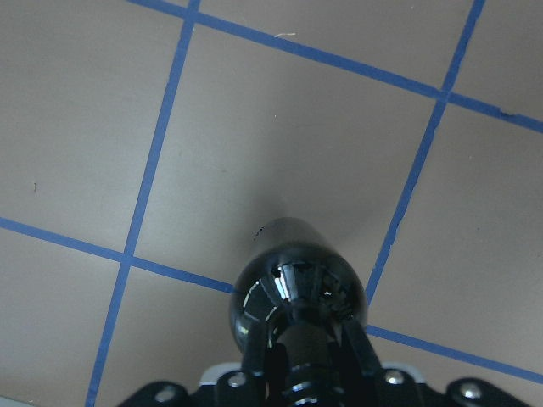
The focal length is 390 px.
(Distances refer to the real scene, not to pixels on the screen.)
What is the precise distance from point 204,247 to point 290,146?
0.131m

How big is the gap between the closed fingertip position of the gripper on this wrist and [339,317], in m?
0.027

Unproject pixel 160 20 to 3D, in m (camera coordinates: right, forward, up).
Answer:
(-0.103, 0.352, 0.164)

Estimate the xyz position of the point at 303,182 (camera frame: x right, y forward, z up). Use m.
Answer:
(0.027, 0.377, 0.019)

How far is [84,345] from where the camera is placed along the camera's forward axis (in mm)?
409

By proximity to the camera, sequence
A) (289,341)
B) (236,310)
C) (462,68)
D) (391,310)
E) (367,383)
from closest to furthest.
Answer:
(367,383) → (289,341) → (236,310) → (462,68) → (391,310)

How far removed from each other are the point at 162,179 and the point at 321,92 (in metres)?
0.172

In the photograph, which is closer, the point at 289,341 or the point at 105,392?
the point at 289,341

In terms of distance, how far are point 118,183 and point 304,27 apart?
0.227 metres

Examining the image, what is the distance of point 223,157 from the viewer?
0.373 metres

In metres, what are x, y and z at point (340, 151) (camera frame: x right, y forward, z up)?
(0.062, 0.371, 0.049)

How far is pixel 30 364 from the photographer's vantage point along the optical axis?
1.355 feet

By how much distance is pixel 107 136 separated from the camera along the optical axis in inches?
14.60

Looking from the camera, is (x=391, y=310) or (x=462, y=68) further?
(x=391, y=310)

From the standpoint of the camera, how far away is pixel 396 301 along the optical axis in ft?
1.303

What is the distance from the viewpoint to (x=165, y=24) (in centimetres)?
35.3

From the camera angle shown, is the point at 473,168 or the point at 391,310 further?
the point at 391,310

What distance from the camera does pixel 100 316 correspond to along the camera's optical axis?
40.3 centimetres

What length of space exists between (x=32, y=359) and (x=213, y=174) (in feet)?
0.911

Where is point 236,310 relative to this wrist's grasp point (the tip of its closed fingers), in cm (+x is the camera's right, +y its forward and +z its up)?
(-3.1, 3.7, 0.4)

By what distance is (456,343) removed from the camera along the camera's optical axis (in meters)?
0.405

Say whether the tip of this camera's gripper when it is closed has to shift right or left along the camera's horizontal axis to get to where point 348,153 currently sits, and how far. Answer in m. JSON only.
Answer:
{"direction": "right", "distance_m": 0.057}

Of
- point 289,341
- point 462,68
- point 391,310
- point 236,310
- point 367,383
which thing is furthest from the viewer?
point 391,310

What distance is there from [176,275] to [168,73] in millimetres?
194

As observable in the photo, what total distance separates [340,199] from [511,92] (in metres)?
0.184

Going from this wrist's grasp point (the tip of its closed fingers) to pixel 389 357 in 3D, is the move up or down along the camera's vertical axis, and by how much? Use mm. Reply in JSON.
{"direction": "down", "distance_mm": 102}

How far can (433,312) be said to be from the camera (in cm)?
39.9
